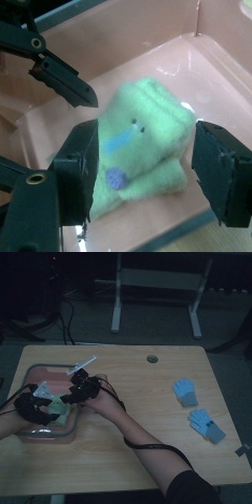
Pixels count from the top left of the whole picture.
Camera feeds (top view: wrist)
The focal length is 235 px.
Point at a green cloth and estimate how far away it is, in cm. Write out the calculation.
Location: (140, 145)
Opposite edges: (140, 198), (150, 78)
Apparent size = sqrt((150 - 140)^2 + (198 - 78)^2) = 120 px
Real size ≈ 9.5 cm
Depth = focal length * real size / apparent size = 235 * 9.5 / 120 = 18.6 cm
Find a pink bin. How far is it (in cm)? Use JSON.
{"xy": [241, 91], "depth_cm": 22.3}
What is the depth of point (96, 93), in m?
0.254
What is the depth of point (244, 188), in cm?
7.3
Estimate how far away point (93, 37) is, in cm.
22.3
